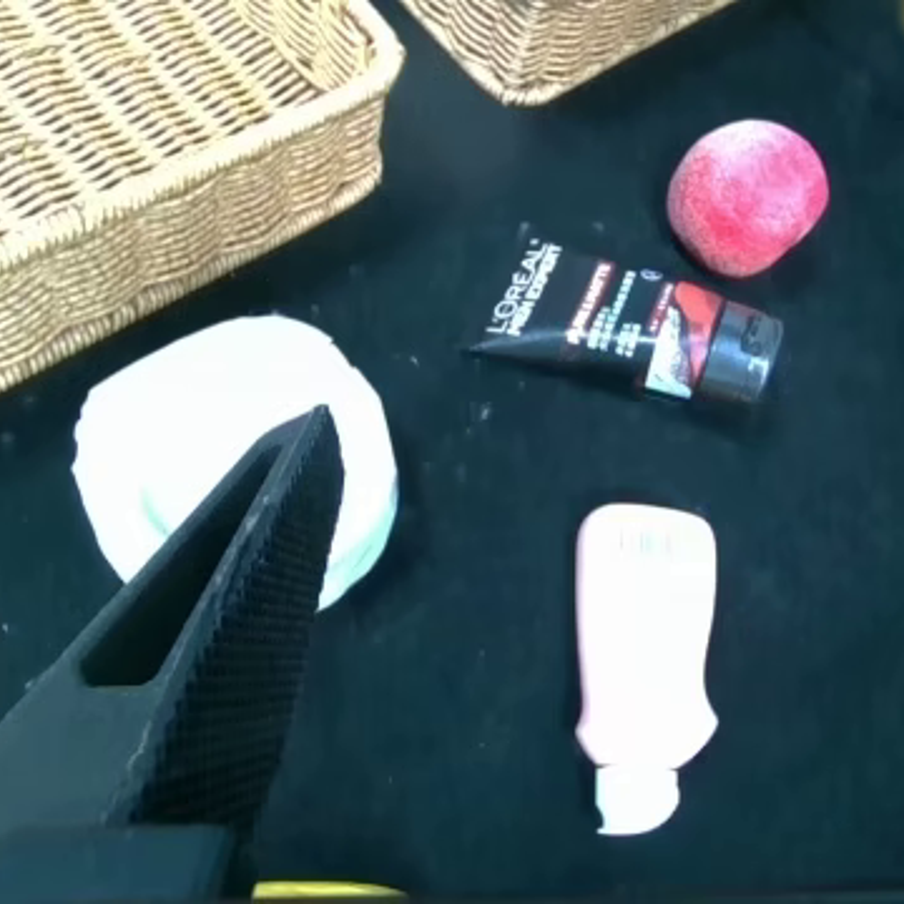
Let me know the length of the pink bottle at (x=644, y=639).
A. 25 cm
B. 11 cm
B
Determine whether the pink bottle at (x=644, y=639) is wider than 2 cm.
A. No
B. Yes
B
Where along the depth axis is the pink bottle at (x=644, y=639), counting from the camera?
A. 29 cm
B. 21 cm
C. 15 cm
A
